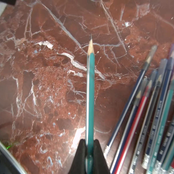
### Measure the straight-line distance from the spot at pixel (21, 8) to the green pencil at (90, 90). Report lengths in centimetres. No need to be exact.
roughly 36 centimetres

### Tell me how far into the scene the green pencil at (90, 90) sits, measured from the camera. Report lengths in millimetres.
roughly 89 millimetres

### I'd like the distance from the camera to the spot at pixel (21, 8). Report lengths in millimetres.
roughly 292 millimetres

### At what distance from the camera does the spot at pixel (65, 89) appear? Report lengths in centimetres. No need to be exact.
roughly 21 centimetres

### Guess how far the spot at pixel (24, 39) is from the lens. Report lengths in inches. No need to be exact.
roughly 10 inches

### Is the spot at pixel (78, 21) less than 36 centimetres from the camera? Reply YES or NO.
YES

